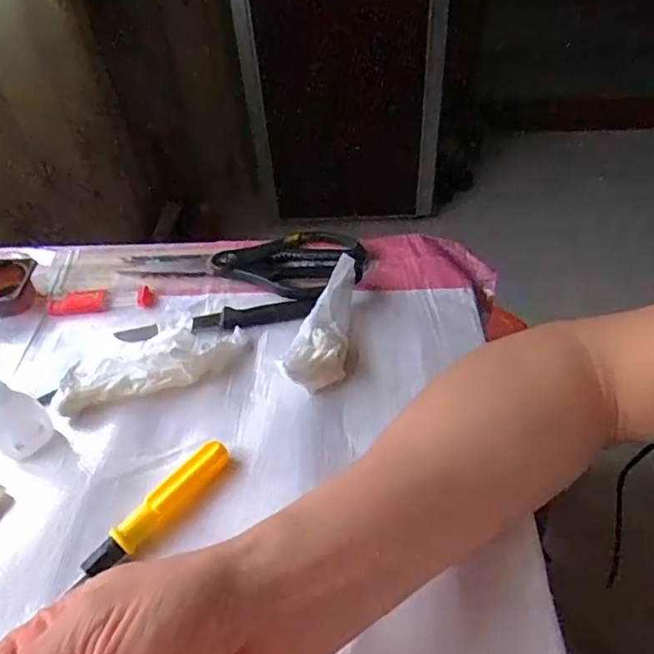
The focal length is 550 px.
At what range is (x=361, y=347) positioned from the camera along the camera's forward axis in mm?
424

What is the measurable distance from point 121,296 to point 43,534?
0.673ft

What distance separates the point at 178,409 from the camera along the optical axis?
383mm

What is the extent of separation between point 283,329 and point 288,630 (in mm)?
261

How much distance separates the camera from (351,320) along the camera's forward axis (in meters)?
0.446

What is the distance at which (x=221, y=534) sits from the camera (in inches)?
12.93

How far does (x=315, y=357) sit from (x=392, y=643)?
0.178 m

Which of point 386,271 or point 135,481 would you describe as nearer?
point 135,481

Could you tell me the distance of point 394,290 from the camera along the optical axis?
1.555 feet

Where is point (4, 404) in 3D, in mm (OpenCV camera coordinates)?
(-203, 48, 345)

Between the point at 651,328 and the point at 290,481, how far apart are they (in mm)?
229

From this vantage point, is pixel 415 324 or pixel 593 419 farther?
pixel 415 324

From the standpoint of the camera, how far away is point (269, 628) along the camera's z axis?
0.207 meters

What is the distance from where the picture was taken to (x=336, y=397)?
38.7 cm

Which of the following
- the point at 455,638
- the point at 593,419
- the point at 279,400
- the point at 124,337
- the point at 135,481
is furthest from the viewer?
the point at 124,337

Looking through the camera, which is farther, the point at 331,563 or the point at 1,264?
the point at 1,264

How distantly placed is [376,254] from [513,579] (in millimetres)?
307

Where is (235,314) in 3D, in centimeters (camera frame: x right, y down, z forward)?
(-7.5, -1.0, 45.3)

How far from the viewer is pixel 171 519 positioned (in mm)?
323

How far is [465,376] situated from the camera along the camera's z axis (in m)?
0.310

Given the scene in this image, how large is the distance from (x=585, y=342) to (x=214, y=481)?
0.235 meters

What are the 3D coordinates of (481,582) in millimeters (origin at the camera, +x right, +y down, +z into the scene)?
(83, 137, 295)

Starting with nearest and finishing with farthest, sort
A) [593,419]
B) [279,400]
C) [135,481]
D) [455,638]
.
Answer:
1. [455,638]
2. [593,419]
3. [135,481]
4. [279,400]
